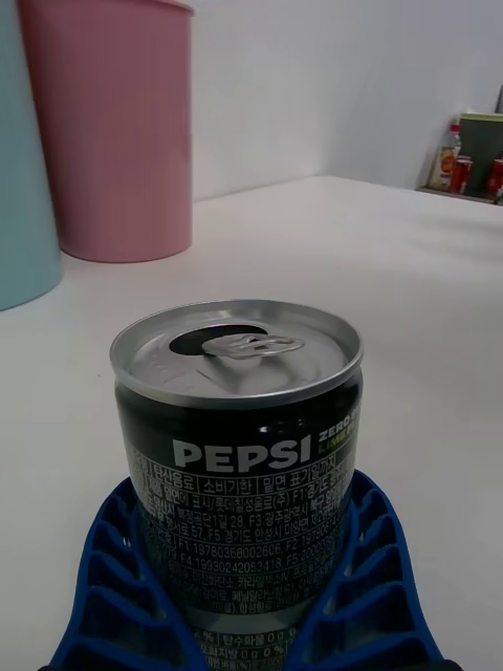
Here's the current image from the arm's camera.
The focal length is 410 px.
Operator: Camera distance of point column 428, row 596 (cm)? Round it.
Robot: 16 centimeters
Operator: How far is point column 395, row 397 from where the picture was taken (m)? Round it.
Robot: 0.26 meters
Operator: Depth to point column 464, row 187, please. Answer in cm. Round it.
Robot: 147 centimeters
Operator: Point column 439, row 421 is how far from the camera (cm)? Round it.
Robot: 24 centimeters
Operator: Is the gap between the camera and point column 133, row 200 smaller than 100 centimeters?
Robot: Yep
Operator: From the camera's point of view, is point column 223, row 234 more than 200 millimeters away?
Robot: Yep
